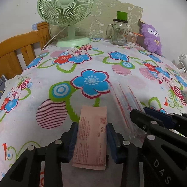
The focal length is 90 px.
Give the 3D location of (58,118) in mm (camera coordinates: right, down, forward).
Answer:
(-54, 37, 131)

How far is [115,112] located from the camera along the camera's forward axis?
142 mm

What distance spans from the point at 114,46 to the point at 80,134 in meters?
0.405

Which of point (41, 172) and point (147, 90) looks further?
point (147, 90)

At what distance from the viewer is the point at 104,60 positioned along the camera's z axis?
269mm

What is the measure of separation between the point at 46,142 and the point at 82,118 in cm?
6.2

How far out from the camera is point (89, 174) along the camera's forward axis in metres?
0.078

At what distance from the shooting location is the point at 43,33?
0.392 m

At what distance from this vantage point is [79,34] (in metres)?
0.476

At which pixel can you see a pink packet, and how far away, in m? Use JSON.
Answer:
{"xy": [91, 136], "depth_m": 0.103}

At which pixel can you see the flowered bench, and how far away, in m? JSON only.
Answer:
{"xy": [91, 82], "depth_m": 0.191}

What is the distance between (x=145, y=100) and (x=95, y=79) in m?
0.113

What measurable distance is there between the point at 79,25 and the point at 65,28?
0.259ft

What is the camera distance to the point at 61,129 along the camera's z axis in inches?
4.67

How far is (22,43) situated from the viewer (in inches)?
15.61

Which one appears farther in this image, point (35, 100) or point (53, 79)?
point (53, 79)

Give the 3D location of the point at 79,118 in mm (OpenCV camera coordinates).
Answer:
(-19, 34, 122)

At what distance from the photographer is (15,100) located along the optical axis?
149 millimetres

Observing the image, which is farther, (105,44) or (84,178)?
(105,44)
